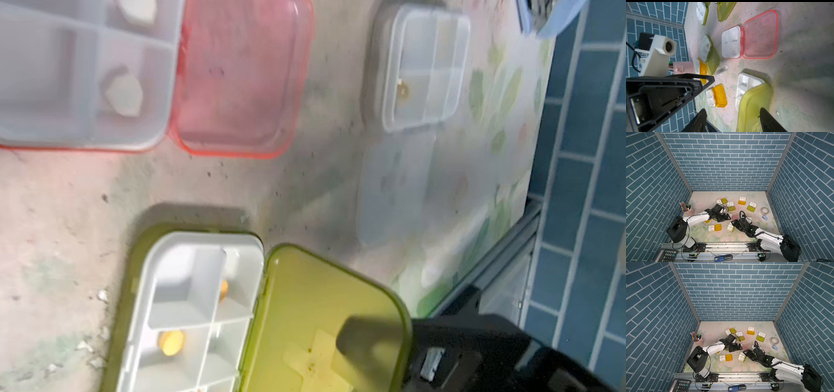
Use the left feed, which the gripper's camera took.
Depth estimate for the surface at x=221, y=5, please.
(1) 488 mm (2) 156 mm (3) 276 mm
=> (2)
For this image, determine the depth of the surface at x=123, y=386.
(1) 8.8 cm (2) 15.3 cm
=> (2)
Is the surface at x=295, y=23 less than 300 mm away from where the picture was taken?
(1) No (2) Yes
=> (2)
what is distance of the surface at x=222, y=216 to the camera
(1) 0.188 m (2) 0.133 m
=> (1)
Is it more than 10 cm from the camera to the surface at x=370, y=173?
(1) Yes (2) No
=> (1)
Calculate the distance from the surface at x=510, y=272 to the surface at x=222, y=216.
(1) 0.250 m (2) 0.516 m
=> (2)
